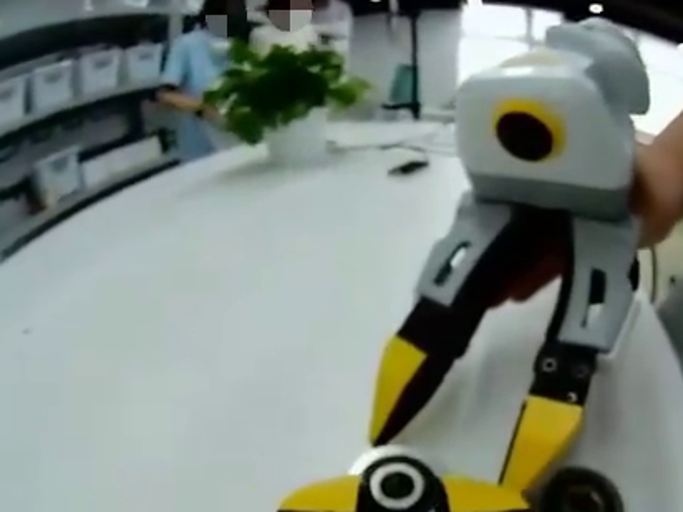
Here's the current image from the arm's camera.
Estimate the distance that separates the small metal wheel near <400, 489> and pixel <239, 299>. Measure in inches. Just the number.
8.1
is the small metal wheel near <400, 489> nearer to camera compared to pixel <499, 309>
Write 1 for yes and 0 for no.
1
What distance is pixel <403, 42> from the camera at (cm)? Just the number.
385.3
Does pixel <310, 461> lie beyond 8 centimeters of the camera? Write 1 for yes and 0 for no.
1
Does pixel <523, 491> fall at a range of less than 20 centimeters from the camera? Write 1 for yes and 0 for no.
1
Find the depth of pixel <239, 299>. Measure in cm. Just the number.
27.6
